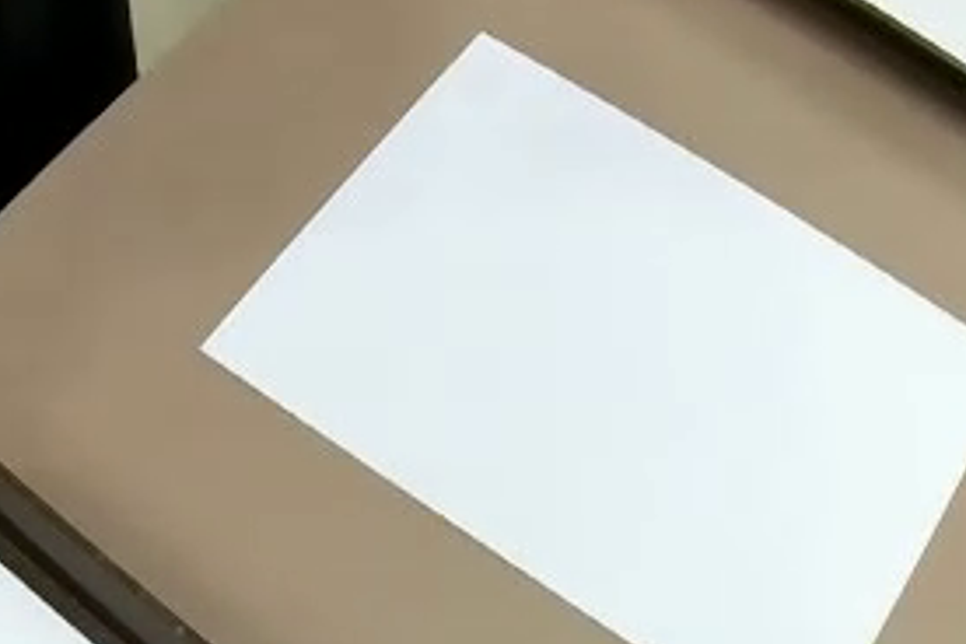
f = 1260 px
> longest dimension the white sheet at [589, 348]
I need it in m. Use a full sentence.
From one end to the other, the white sheet at [589, 348] is roughly 0.299 meters.
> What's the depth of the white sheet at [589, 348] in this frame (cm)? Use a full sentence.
The camera sees the white sheet at [589, 348] at a depth of 53.3 centimeters.
